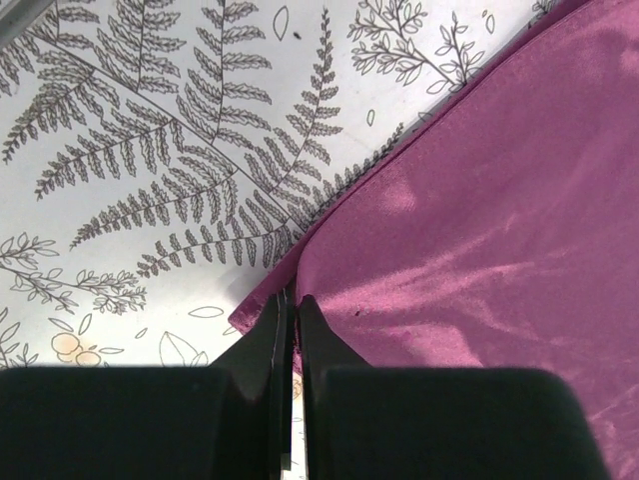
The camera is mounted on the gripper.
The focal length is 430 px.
Query: Determine whether the surface at column 466, row 199 is positioned at a distance of less than 10 cm from the camera. Reply YES or NO.
Result: NO.
Query: Find the distance between the surface at column 466, row 199 and the surface at column 78, row 82. Answer in centimetres. Number only.
Result: 13.2
Query: How far apart, point to point, are the surface at column 358, row 363 and the surface at column 572, row 194, in centimetres? Number only.
Result: 14.0
Query: I need the actual distance from the surface at column 408, row 141 to the surface at column 493, row 87, not the on-screen one. Answer in centimetres. Number only.
Result: 3.3
Query: Need to know how much deeper the surface at column 572, row 194 is than the surface at column 358, row 363. Answer in centimetres. Number only.
Result: 9.4
Query: Work out how far the surface at column 78, row 82 is from the camera's viewpoint. Answer in centimetres. Number only.
Result: 11.0
